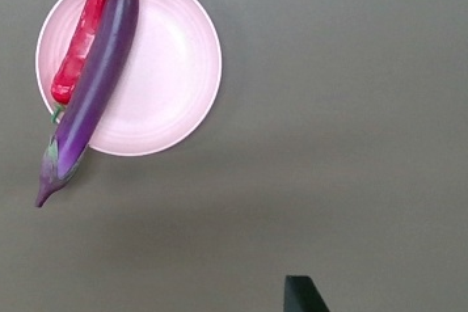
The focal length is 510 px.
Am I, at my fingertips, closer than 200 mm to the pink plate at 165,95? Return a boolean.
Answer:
False
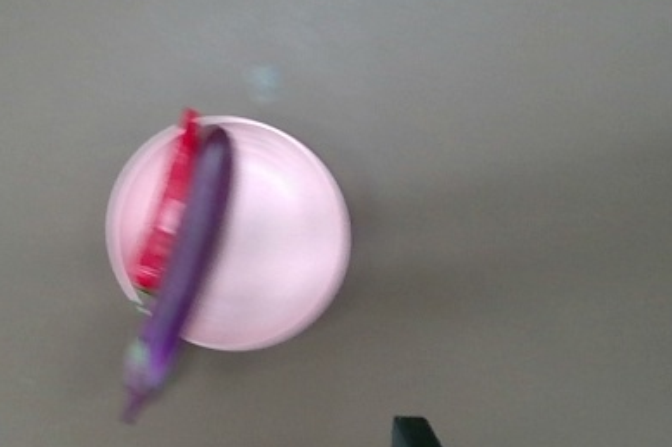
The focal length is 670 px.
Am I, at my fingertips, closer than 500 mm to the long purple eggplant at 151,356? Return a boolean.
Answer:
True
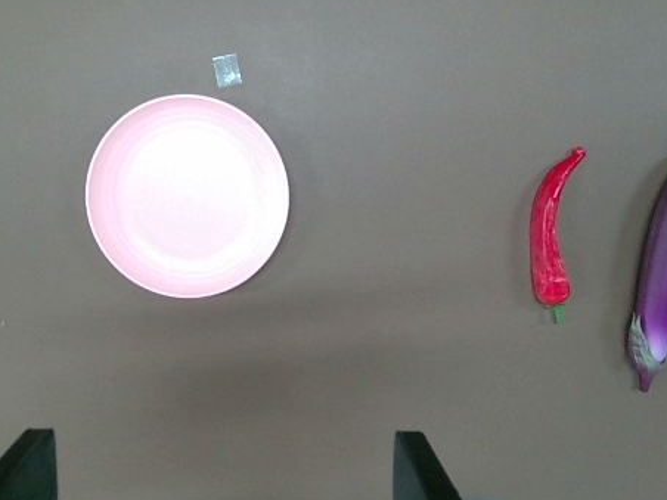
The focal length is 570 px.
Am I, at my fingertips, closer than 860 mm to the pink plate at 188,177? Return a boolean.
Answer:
True
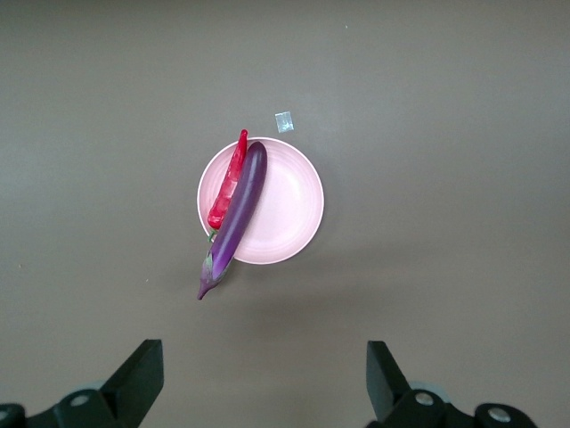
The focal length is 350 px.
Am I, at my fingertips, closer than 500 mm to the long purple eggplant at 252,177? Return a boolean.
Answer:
True
